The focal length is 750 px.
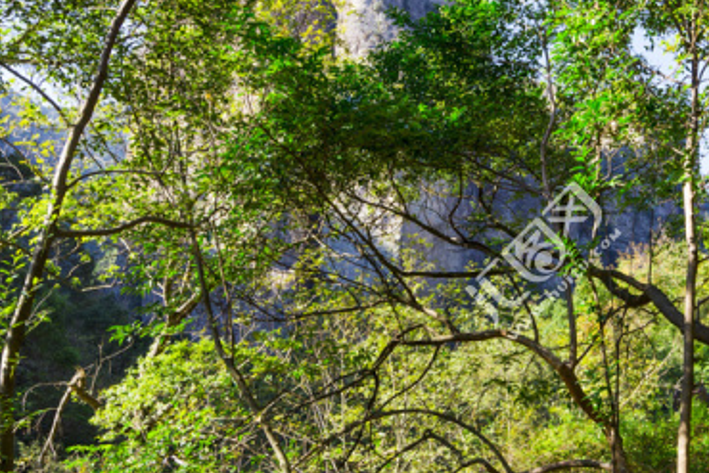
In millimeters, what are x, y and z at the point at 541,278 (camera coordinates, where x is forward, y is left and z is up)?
(5957, -1552, -345)

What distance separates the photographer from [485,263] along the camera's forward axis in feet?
21.0

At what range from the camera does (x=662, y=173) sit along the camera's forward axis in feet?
19.5

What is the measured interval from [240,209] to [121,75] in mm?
1567

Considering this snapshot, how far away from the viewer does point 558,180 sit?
6.98m

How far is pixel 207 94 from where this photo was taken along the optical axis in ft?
23.5

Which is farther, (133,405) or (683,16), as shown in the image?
(133,405)

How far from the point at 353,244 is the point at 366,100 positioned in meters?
1.25

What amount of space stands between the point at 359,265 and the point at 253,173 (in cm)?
221

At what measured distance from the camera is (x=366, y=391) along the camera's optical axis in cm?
971

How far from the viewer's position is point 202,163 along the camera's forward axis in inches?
280

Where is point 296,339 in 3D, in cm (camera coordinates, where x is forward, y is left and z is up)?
(629, 39, -84)

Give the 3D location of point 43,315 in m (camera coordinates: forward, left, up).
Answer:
(5.22, 1.81, -0.49)

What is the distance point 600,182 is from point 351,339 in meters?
5.03

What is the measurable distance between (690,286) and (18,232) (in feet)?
16.8

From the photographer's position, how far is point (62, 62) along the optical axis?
679cm

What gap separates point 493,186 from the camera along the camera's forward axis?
7.56 metres

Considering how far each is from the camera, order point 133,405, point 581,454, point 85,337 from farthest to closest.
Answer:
point 85,337, point 581,454, point 133,405

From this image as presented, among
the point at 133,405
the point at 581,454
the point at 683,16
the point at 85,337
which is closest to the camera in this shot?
the point at 683,16

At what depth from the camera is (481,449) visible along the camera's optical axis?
9732 millimetres

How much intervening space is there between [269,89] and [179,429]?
2.87 m

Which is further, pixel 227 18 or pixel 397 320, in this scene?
pixel 397 320
